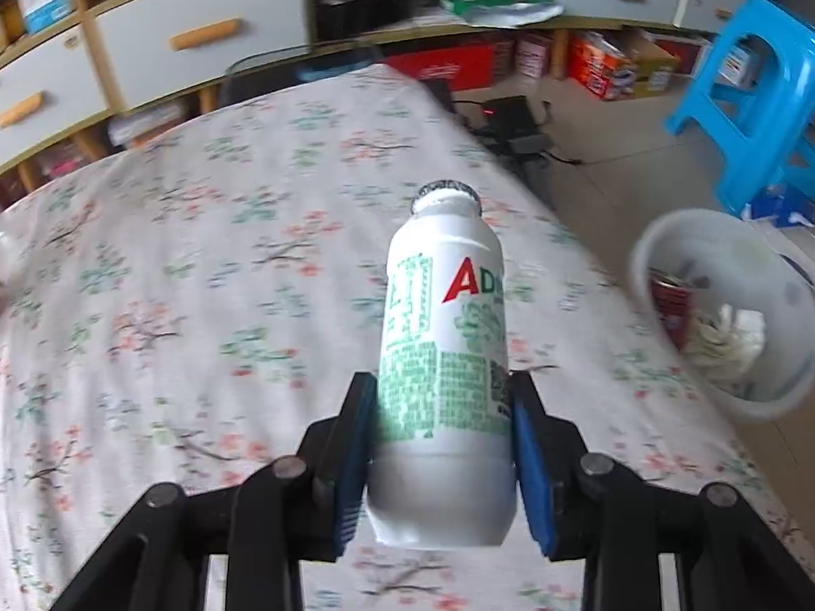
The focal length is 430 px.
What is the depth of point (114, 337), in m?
0.213
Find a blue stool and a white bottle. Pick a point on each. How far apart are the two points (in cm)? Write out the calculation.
Blue stool: pixel (765, 141), depth ≈ 67.9 cm
White bottle: pixel (442, 467), depth ≈ 9.0 cm
Gap across the image ≈ 75.4 cm
Depth gap = 67.9 − 9.0 = 58.9 cm
Total distance = √(gap across the image² + depth gap²) = √(75.4² + 58.9²) = 95.7 cm
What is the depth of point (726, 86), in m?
0.918
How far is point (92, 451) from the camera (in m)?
0.169
